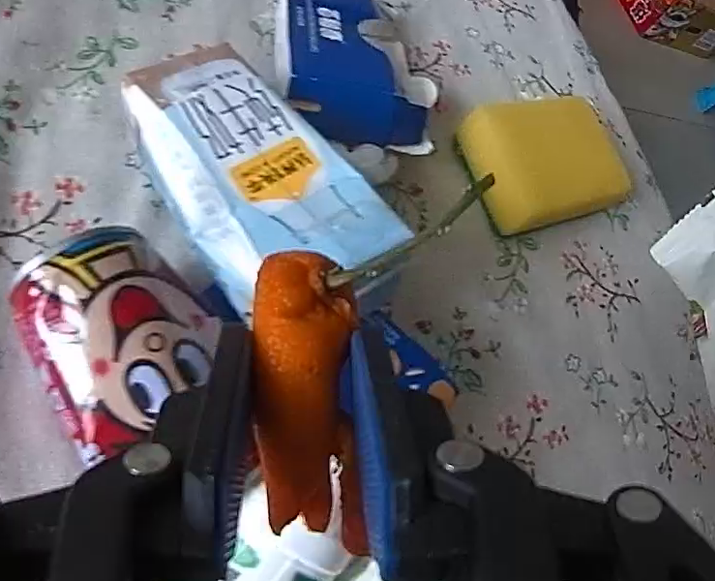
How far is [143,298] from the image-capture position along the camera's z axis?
0.162m

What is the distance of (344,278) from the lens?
0.428ft

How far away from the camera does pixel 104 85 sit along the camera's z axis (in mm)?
229

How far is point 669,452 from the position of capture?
27.6 cm

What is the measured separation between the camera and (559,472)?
24.9 centimetres

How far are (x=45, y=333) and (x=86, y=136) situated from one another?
0.336 ft

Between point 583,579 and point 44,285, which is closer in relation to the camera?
point 583,579

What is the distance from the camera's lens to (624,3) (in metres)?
1.075

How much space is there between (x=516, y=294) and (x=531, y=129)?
8.0 centimetres

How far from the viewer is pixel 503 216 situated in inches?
10.55

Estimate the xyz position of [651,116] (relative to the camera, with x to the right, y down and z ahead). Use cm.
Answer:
(54.5, -29.4, 96.1)

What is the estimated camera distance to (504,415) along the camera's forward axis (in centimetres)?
24.9

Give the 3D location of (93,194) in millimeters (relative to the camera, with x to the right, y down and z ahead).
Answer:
(-102, -35, 213)

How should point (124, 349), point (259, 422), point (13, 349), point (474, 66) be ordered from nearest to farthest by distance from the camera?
point (259, 422), point (124, 349), point (13, 349), point (474, 66)

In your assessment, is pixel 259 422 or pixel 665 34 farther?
pixel 665 34

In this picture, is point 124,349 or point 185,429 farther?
point 124,349

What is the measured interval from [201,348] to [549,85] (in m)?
0.279

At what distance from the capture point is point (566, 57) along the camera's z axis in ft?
1.183

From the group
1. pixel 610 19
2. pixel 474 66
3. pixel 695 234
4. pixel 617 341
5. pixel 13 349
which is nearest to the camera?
pixel 13 349

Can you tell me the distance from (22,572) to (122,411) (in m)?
0.091

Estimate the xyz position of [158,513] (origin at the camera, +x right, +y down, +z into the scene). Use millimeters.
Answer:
(-25, 30, 72)
